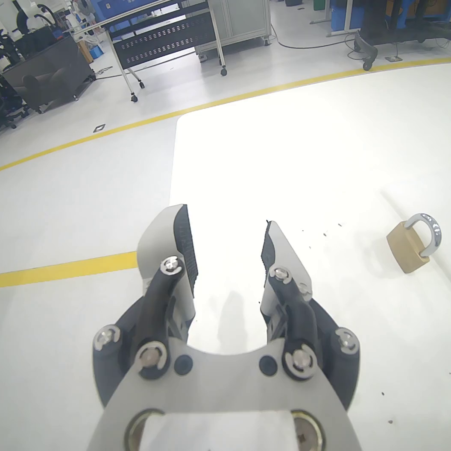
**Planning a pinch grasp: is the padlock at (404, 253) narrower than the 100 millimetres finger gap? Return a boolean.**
true

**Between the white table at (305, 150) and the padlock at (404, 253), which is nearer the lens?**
The padlock is nearer.

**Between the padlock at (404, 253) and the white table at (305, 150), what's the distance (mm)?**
I'd say 204 millimetres.

